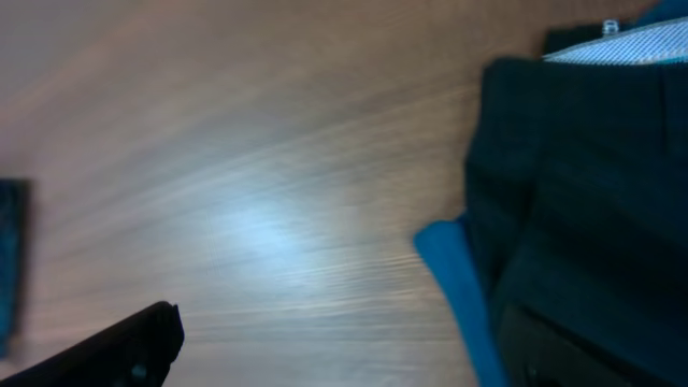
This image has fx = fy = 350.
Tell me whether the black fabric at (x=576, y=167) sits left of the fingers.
No.
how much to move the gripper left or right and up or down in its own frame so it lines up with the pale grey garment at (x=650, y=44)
Right by 0.166 metres / up by 0.066 metres.
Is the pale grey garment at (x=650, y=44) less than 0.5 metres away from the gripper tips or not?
Yes.
